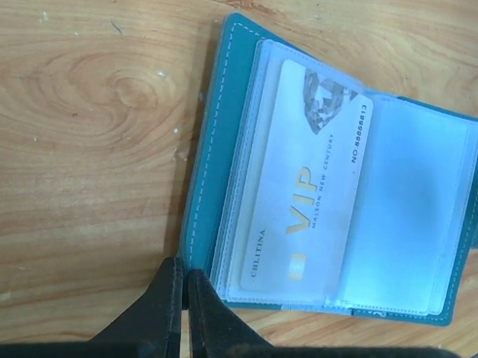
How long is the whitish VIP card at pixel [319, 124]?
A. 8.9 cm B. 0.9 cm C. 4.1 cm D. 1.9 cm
A. 8.9 cm
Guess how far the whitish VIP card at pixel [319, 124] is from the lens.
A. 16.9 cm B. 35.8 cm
A. 16.9 cm
